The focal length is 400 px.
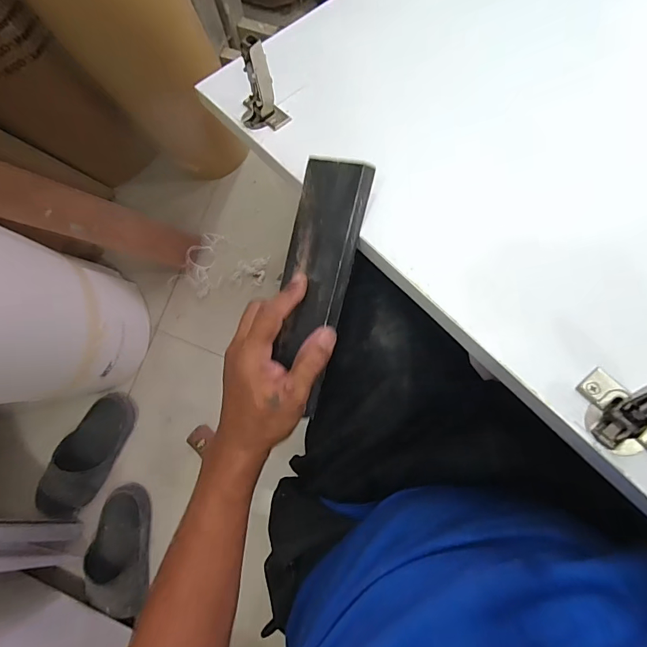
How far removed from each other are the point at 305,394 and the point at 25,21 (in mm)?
647

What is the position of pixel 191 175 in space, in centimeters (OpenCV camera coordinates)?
(-27.6, -31.0, 84.6)

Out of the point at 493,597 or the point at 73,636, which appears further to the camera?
the point at 73,636

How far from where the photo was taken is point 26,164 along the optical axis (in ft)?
2.389

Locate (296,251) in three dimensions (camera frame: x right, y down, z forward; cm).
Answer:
(-2.4, -6.4, 35.9)

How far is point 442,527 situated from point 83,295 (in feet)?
2.188

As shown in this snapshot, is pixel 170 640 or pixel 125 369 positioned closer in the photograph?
pixel 170 640

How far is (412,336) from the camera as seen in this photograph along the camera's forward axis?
36.3 centimetres

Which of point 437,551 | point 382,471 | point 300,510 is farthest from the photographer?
point 300,510

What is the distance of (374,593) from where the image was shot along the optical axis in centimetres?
27.3

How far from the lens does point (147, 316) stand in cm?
85.8

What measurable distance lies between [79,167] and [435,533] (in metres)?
0.896

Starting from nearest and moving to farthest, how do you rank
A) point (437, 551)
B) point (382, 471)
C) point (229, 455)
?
point (437, 551), point (229, 455), point (382, 471)

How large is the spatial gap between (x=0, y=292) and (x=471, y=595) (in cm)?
68.2

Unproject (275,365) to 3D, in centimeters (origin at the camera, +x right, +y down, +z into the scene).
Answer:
(-4.0, 3.5, 33.9)

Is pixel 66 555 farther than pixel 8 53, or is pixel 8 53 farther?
pixel 66 555

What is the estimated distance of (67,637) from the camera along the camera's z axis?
0.666 metres

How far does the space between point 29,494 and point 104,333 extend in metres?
0.400

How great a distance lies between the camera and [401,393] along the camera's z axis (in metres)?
0.366

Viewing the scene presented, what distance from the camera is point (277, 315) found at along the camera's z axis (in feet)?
1.080

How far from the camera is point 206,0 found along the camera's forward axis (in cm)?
73.1

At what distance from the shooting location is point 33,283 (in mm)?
626

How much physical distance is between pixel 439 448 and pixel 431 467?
0.73 inches
